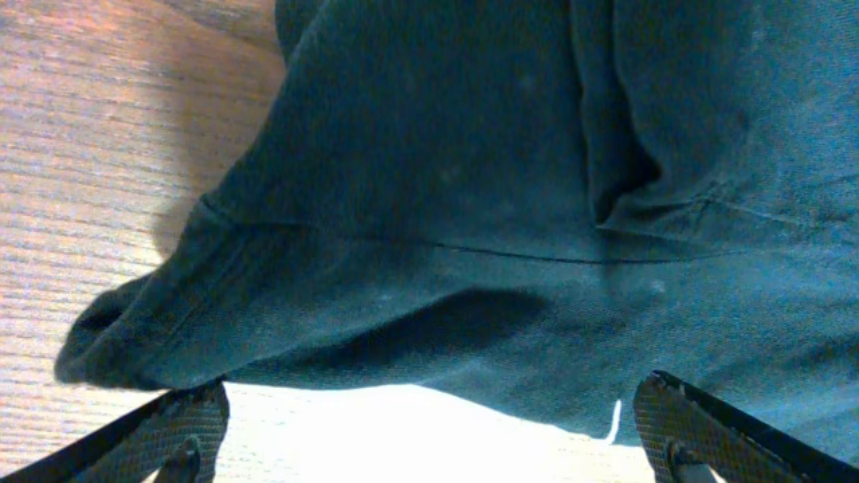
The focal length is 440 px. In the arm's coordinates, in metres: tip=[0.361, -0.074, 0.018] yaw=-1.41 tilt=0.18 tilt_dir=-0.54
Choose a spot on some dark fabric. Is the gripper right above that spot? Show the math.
Dark fabric: pixel (526, 215)
Going straight down, the gripper lands at: (418, 335)
Error right in the picture ≈ 0.028 m
Error up in the picture ≈ 0.034 m
Picture right, in the arm's axes = (cos(yaw), sin(yaw)) = (cos(-1.41), sin(-1.41)) = (0.160, -0.987)
Picture up, in the arm's axes = (-sin(yaw), cos(yaw)) = (0.987, 0.160)
Move = error right * picture right + error up * picture up = 0.028 * (0.160, -0.987) + 0.034 * (0.987, 0.160) = (0.038, -0.022) m
Goal = tip + move = (0.361, -0.074) + (0.038, -0.022) = (0.399, -0.096) m
Length of the move = sqrt(0.038^2 + (-0.022)^2) = 0.044 m
Lined up (within 0.02 m)? 0.044 >= 0.02, so no
